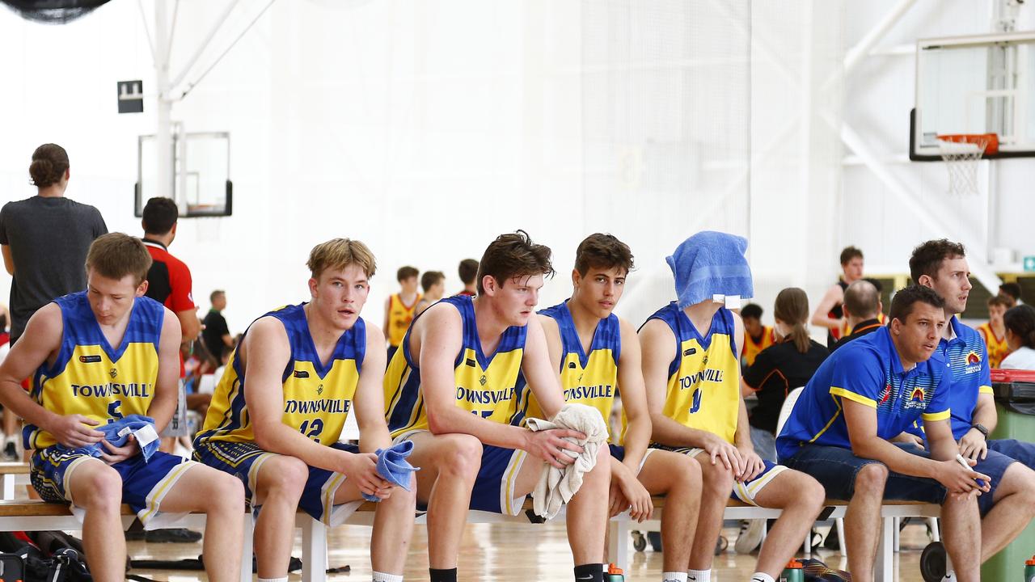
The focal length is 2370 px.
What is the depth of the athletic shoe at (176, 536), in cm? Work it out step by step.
Opposite edges: (145, 536), (201, 536)
Real span parallel to the image plane ≈ 28.2 cm
Apparent span = 201 − 145 = 56 px
Depth = focal length × real span ÷ apparent span = 2370 × 28.2 ÷ 56 = 1193.5 cm
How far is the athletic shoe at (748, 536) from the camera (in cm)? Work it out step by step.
Opposite edges: (761, 518), (742, 554)
Real span parallel to the image plane ≈ 20.3 cm
Apparent span = √((761 − 742)² + (554 − 518)²) = 41 px
Depth = focal length × real span ÷ apparent span = 2370 × 20.3 ÷ 41 = 1173.4 cm
